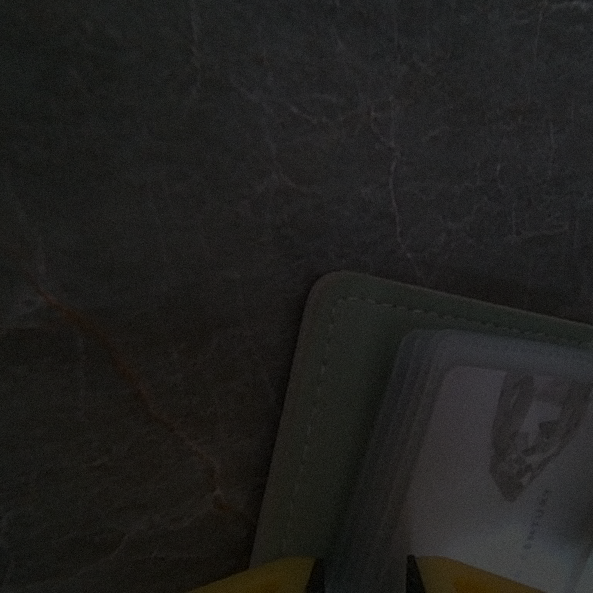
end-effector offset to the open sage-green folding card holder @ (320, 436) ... 0.3 inches left, 0.9 inches up, 0.2 inches forward
